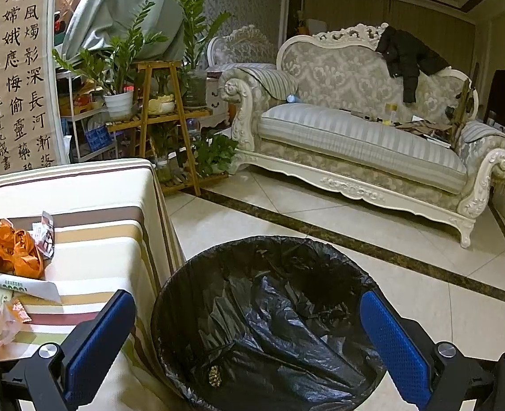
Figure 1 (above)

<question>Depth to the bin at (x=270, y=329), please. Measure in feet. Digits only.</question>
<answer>1.1</answer>
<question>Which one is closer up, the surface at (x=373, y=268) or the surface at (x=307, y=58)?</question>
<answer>surface at (x=373, y=268)</answer>
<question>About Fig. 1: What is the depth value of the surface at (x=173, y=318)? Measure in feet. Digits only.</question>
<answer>1.0</answer>
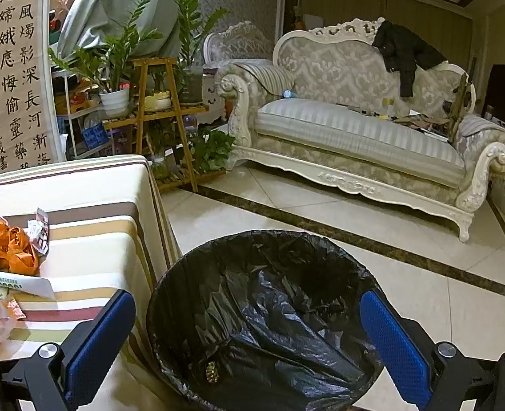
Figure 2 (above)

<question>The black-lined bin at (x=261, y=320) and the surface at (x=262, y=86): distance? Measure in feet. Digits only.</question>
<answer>5.0</answer>
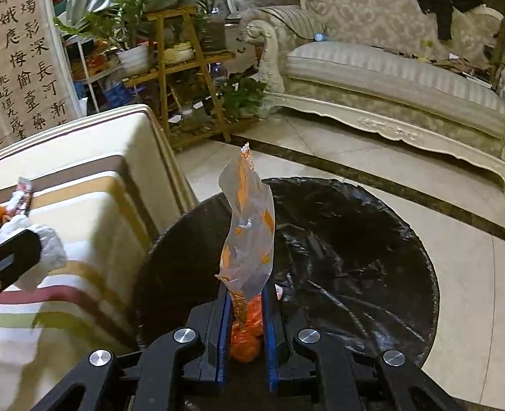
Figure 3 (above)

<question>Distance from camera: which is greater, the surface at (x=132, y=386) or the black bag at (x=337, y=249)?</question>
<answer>black bag at (x=337, y=249)</answer>
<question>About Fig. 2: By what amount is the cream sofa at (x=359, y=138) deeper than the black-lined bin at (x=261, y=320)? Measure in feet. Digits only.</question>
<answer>3.4</answer>
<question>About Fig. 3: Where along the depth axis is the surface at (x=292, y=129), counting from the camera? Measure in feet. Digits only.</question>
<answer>5.1</answer>
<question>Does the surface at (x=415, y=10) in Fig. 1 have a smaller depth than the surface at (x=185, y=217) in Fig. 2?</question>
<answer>no</answer>
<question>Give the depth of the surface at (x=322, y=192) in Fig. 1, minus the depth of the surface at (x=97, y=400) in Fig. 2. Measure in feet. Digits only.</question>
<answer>5.2</answer>
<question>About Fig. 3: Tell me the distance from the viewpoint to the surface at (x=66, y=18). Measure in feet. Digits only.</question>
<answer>2.7</answer>
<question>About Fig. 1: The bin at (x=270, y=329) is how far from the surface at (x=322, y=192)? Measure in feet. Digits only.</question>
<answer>4.8</answer>
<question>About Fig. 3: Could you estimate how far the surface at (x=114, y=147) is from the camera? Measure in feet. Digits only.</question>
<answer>0.9</answer>
